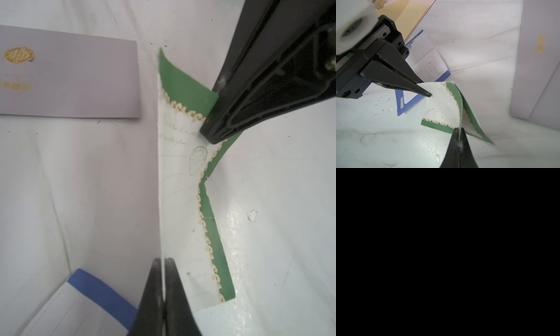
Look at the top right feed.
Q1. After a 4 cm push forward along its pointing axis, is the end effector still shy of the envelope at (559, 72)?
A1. Yes

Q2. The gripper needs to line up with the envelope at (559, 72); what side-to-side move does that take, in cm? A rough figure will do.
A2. 14 right

